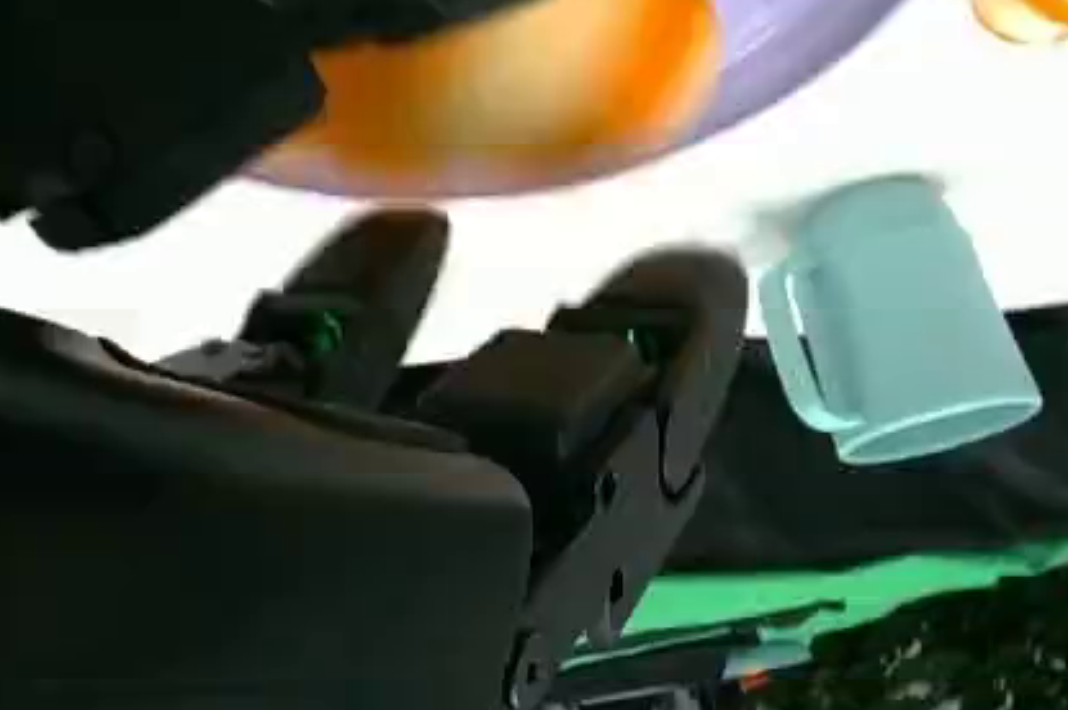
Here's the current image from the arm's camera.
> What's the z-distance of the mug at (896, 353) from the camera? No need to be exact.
0.37 m
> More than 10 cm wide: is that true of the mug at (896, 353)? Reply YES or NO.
NO
